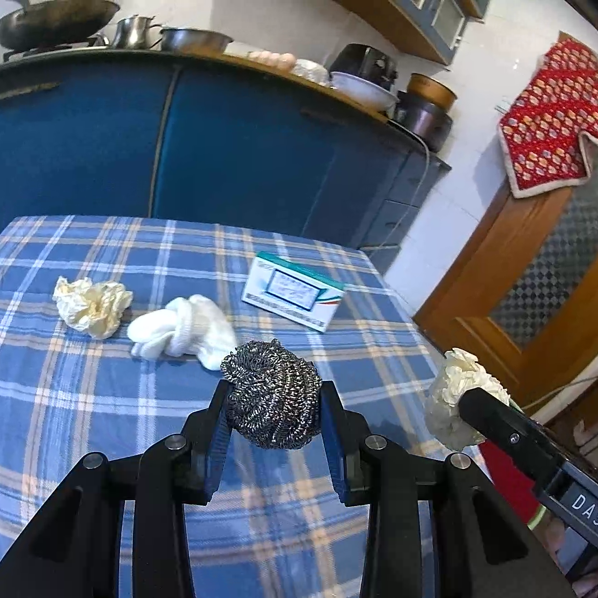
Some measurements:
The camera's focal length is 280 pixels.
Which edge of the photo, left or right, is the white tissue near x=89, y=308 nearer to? left
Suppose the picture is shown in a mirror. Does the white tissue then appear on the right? yes
